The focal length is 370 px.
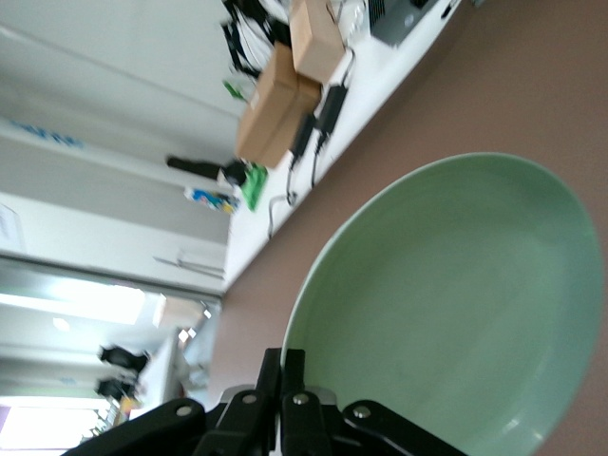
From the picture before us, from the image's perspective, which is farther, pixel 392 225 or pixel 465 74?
pixel 465 74

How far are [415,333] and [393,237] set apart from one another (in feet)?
0.188

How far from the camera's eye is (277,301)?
33.08 inches

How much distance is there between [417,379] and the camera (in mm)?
196

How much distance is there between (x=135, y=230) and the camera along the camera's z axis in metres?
2.431

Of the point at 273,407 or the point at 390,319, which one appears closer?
the point at 273,407

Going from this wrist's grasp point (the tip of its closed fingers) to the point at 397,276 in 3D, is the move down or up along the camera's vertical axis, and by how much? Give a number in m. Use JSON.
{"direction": "up", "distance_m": 0.040}

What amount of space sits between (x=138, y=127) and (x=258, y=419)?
2703 mm

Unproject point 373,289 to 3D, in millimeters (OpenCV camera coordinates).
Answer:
(32, 27, 176)

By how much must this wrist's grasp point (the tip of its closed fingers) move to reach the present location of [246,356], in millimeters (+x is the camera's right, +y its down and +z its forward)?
(-143, 254, 770)

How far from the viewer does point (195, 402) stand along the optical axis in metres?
0.114

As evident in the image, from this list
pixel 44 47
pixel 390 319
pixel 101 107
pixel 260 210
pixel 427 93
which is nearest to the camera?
pixel 390 319

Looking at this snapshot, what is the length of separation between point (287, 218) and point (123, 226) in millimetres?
1866

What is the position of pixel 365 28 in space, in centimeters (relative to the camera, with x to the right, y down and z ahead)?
(12.0, -41.9, 75.0)

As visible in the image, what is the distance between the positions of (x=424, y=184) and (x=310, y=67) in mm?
797

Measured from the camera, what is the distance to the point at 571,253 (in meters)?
0.179

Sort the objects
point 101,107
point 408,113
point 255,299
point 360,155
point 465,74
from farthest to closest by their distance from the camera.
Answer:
point 101,107 → point 255,299 → point 360,155 → point 408,113 → point 465,74

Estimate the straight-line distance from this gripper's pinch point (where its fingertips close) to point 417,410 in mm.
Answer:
84

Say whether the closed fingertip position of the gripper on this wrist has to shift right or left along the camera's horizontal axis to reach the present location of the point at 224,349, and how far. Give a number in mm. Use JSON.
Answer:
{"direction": "left", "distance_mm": 243}

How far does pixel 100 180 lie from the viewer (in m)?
2.414

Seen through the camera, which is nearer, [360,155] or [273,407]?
[273,407]

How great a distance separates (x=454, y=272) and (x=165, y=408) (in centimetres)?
14.3

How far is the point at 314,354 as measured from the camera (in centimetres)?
16.6

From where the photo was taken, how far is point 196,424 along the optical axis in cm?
10.6

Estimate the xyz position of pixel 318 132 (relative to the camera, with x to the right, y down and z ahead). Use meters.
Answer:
(0.028, -0.237, 0.878)

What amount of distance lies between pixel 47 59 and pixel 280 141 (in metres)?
1.898

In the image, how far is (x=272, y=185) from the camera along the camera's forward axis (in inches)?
43.68
